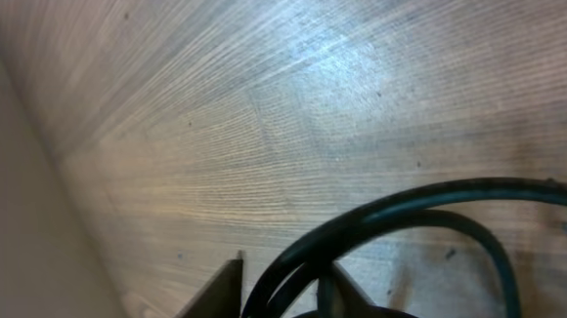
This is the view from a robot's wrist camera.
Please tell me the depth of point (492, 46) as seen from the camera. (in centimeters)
11.2
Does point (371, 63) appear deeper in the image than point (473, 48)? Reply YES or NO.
YES
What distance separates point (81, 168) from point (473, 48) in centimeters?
55.9
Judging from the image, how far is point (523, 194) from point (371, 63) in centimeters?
7.9
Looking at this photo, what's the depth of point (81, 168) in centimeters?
50.8
